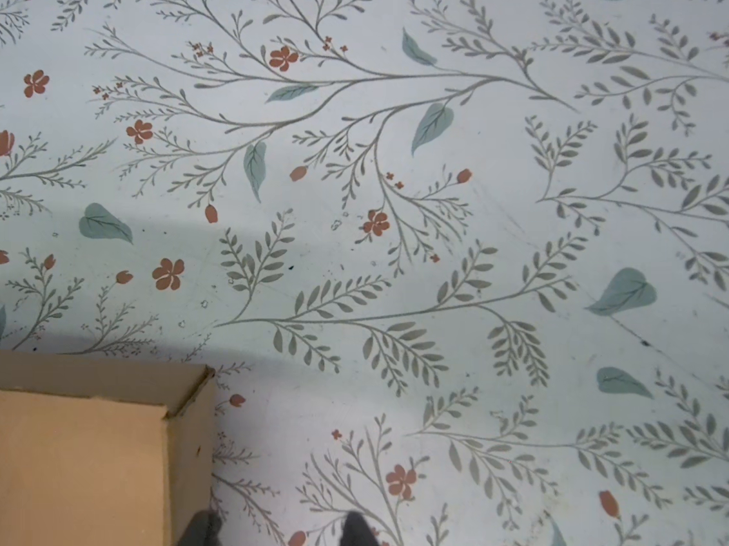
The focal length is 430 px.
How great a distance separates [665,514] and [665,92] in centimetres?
19.3

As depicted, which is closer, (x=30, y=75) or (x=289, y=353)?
(x=289, y=353)

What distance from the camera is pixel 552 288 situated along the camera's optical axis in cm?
22.8

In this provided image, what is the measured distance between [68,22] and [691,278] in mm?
359

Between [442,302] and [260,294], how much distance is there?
0.088 meters

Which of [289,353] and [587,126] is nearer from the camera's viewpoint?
[289,353]

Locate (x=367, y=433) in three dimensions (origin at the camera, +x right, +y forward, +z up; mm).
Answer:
(0, 199, -68)

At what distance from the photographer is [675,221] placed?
0.802ft

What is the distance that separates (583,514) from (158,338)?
0.201 m

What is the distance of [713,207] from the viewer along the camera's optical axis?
0.815 feet

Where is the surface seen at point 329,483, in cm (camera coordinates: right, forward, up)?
(-1.7, 19.0, -8.7)

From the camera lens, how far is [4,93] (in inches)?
8.74

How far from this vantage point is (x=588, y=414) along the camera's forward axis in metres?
0.213

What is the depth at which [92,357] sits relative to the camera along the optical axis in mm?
190

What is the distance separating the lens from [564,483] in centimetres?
20.4

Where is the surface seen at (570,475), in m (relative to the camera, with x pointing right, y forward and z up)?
(0.085, 0.205, -0.082)

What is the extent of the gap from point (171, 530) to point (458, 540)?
0.120 m

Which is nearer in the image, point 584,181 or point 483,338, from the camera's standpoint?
point 483,338

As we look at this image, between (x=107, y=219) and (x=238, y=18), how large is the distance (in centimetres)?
13.6

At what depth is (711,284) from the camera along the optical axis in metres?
0.237

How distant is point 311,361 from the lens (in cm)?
20.4
